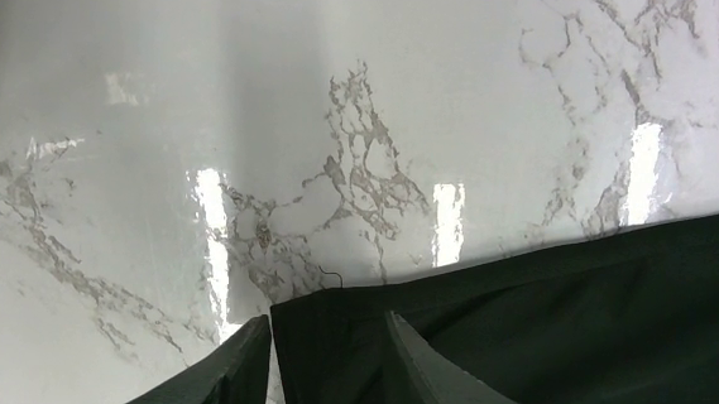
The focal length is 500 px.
Horizontally, the black cloth located at (604, 327) is offset from the gripper to the right.
Along where the gripper points, the separation between its tips and the black cloth located at (604, 327) is 1.1 centimetres.
